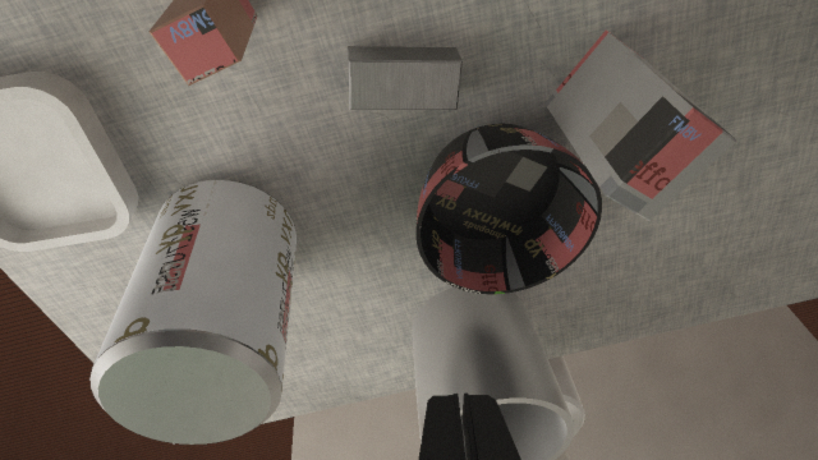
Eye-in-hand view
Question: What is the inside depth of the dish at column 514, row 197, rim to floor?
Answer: around 3.5cm

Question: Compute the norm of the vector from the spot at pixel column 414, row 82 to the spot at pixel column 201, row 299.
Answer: around 12.9cm

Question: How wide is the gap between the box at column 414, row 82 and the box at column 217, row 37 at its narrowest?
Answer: around 4.0cm

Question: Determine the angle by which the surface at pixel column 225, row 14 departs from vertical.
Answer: around 0°

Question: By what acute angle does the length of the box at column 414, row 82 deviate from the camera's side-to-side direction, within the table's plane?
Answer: around 3°

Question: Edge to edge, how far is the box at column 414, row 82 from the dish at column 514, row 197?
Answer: around 1.6cm

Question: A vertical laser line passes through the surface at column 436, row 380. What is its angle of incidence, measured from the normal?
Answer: around 88°

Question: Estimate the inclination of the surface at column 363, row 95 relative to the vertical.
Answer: around 90°

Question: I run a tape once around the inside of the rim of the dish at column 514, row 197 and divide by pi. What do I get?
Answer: around 8.9cm

